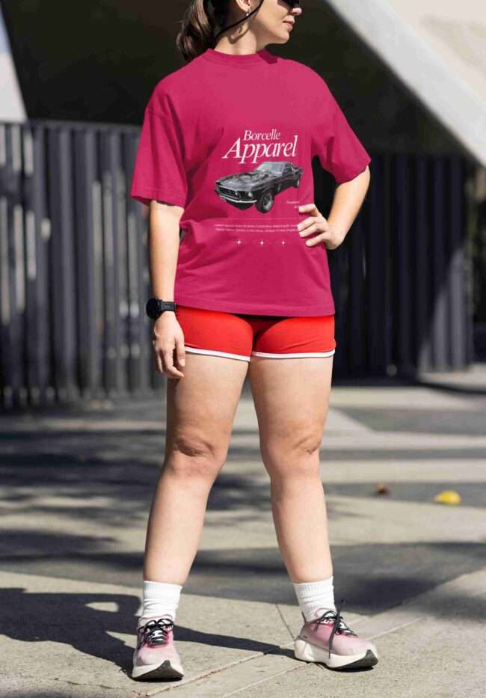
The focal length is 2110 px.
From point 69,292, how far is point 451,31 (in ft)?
13.8

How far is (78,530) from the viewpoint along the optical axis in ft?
31.2

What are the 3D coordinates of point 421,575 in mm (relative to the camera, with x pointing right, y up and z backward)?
(661, -840, -7826)

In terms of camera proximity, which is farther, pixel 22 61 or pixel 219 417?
pixel 22 61

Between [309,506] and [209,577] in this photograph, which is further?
[209,577]

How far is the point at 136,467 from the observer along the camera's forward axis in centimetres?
1287

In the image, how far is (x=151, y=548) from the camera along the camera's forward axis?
5.70 meters

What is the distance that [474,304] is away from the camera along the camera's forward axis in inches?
1336

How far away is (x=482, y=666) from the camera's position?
579 centimetres

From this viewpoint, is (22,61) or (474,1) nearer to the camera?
(474,1)

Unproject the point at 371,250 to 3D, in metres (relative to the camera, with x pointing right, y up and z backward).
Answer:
(1.52, 1.16, -24.80)

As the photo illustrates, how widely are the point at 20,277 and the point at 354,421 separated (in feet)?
14.3

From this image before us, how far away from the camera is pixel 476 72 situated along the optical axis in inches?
713

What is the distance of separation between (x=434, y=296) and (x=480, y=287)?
9060 millimetres

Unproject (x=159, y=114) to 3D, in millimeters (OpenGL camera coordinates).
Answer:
(-220, 621, -5581)

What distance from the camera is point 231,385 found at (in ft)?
18.5

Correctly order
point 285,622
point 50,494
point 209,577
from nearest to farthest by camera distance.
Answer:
point 285,622 < point 209,577 < point 50,494

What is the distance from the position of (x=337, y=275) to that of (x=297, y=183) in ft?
62.6

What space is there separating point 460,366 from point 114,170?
22.9 ft

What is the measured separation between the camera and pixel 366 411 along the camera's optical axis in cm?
1849

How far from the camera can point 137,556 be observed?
843 centimetres

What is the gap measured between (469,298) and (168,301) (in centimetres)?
2047

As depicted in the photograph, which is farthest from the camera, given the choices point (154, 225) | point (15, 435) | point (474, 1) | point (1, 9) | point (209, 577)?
point (1, 9)
